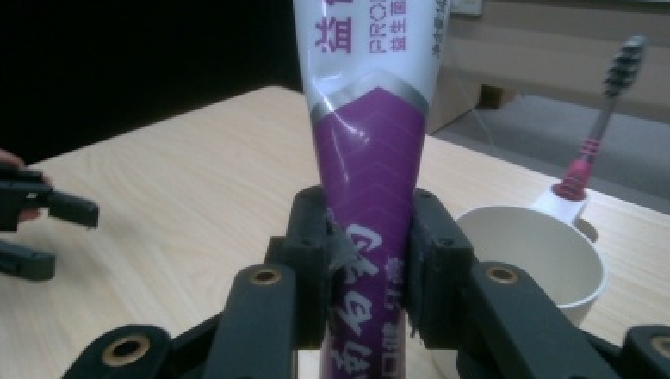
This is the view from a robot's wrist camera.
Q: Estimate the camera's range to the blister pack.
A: I can't spot any blister pack.
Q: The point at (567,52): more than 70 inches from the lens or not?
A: No
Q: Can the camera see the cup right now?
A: Yes
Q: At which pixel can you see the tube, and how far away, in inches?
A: (369,140), 3.2 inches
